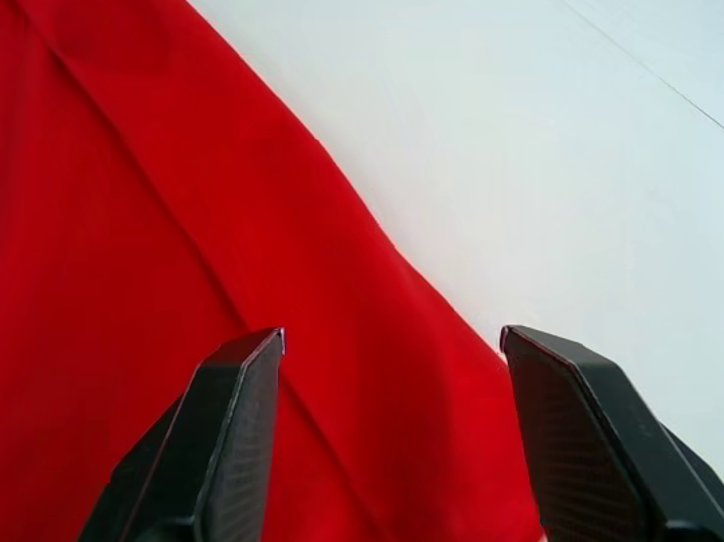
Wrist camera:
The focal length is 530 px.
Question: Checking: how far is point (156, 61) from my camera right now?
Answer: about 7.6 in

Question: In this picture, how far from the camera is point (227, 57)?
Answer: about 7.7 in

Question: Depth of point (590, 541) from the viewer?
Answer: about 2.5 in

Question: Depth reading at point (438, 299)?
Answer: about 5.8 in

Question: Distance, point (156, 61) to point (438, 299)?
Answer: about 5.4 in

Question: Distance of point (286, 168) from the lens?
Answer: about 6.6 in

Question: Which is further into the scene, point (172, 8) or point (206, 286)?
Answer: point (172, 8)

